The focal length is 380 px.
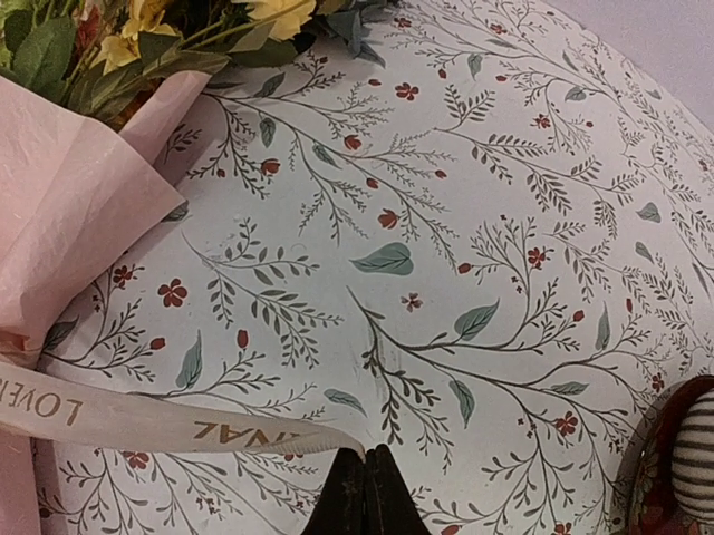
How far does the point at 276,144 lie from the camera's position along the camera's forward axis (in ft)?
0.735

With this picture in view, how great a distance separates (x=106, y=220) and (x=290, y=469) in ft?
0.505

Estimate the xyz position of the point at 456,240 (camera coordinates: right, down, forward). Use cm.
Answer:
(5.8, -1.4, 21.8)

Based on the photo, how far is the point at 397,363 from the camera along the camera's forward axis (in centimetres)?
19.5

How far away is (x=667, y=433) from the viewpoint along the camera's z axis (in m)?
0.184

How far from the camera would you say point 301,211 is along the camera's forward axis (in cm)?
21.3

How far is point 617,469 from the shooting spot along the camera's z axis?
18.6cm

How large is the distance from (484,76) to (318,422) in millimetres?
267

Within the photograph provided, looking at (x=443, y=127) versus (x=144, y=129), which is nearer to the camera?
(x=144, y=129)

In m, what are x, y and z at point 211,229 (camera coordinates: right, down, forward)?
(-0.084, -0.020, 0.205)

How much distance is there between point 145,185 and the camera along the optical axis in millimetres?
161

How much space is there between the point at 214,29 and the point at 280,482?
0.832ft

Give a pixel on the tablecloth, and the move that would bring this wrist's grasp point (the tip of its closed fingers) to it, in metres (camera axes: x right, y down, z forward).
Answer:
(469, 201), offset (0.067, -0.091, 0.132)

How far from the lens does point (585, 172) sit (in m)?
0.244

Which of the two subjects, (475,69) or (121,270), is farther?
(475,69)

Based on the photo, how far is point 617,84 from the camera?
0.928ft

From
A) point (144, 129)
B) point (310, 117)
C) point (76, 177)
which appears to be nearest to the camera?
point (76, 177)

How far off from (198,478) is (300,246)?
0.460ft
